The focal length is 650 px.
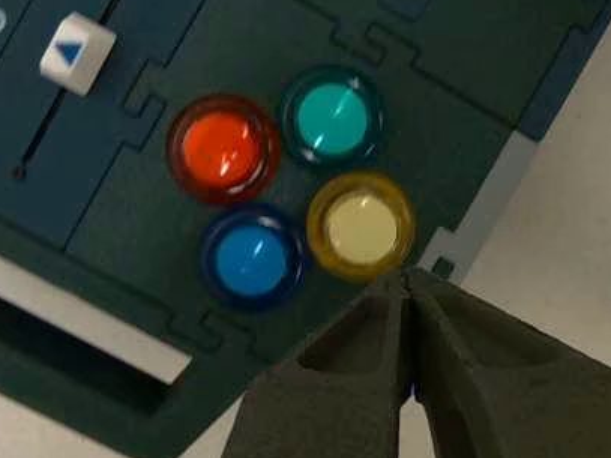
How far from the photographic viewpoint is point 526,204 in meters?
0.284

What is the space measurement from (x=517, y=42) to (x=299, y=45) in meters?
0.067

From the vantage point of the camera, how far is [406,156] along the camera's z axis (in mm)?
197

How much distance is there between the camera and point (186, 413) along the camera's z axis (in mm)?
208

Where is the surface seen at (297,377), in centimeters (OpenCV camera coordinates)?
(-0.1, 2.0, 8.8)

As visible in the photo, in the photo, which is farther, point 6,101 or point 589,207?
point 589,207

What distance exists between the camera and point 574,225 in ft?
0.938

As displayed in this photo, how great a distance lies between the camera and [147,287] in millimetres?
202

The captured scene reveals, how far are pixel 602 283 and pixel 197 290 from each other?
0.625ft

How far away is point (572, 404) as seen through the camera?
0.077m

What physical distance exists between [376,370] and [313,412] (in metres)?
0.014

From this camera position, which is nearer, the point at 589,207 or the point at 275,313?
the point at 275,313

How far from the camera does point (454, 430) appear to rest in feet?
0.361

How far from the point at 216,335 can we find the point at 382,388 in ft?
0.410

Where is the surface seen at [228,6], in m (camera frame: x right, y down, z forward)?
(-0.022, -0.066, 0.190)

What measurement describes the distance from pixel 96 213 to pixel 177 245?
0.025 metres

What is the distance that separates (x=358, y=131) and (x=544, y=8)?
0.230ft

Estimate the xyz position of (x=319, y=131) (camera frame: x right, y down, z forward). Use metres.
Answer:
(0.004, -0.028, 0.187)

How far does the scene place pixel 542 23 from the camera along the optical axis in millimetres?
191

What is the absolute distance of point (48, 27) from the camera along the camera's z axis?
0.625 ft
